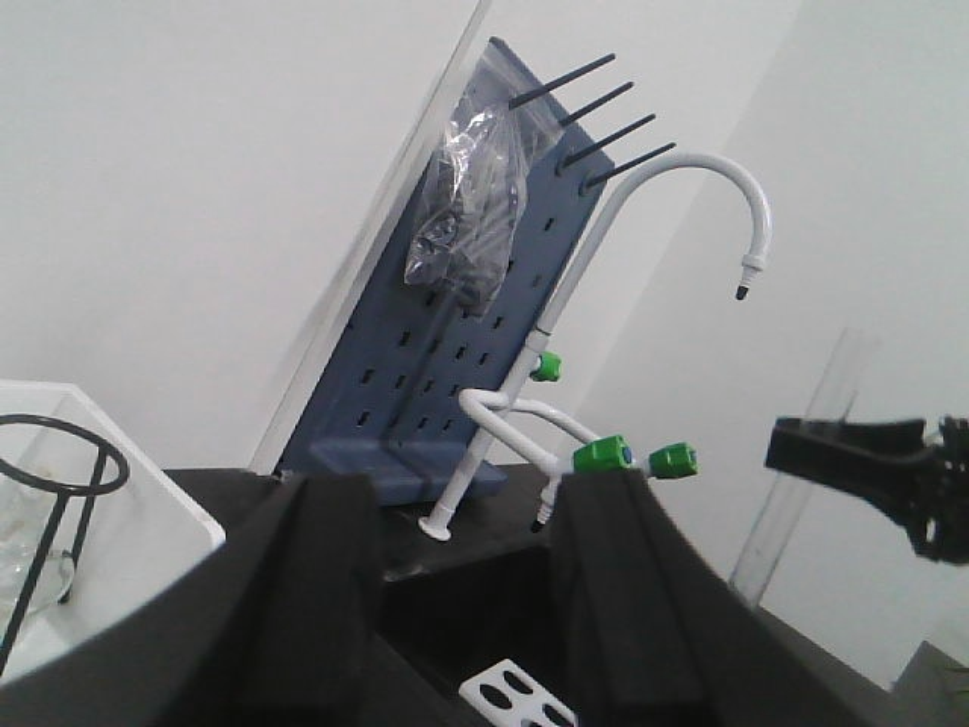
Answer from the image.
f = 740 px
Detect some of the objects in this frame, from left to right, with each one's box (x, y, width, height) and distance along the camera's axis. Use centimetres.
- white plastic tray: [0, 380, 224, 303]; 46.7 cm
- blue drying rack: [277, 123, 336, 381]; 93.6 cm
- black sink: [379, 545, 189, 159]; 89.3 cm
- clear plastic bag: [404, 45, 158, 270]; 79.1 cm
- white lab faucet: [419, 151, 353, 390]; 78.6 cm
- white plastic tray: [459, 659, 119, 68]; 48.3 cm

